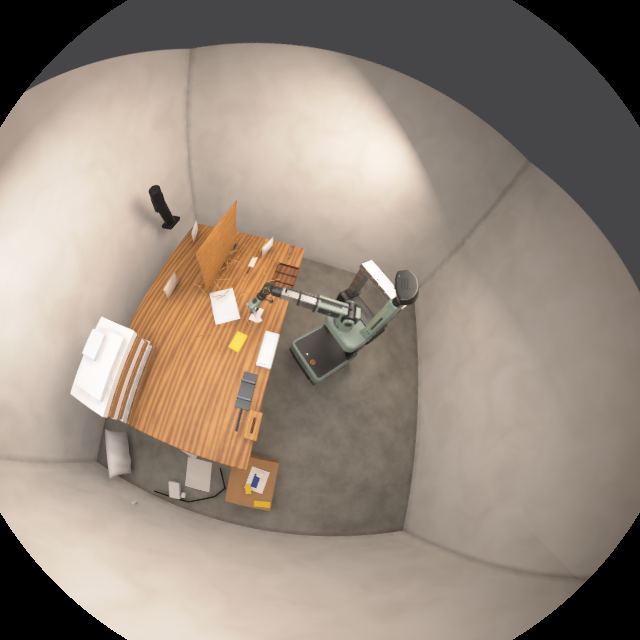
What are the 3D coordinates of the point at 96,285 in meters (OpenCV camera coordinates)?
(-1.902, -0.294, 1.223)

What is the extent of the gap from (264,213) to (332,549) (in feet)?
12.06

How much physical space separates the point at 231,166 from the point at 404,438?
3.67 m

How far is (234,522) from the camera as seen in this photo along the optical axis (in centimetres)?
141.5

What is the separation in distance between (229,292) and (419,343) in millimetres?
2448

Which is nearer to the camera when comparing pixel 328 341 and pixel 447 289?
pixel 328 341

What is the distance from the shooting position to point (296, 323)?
260.0 centimetres

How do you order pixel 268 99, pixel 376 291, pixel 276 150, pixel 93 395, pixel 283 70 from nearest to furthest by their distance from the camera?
pixel 93 395
pixel 283 70
pixel 268 99
pixel 276 150
pixel 376 291

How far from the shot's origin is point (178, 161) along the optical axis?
1.71 meters

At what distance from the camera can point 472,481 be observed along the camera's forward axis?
4.105 feet

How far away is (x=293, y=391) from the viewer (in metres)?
2.22

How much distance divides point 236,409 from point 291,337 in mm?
1245

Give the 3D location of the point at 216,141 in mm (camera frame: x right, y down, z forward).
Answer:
(-1105, -1906, 1689)

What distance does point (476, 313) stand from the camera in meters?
1.92

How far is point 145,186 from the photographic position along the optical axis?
1.42 meters

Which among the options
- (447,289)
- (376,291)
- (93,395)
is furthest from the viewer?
(376,291)

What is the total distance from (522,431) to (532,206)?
1940 mm

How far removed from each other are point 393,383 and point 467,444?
118.2 cm

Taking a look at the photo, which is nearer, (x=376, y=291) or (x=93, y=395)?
(x=93, y=395)

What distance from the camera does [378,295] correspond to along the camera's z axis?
10.285 ft

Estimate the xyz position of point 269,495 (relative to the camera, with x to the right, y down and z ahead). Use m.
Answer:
(-0.431, 1.497, 1.479)

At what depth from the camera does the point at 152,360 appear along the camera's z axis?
1.31 meters

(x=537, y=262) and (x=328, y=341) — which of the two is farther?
(x=328, y=341)
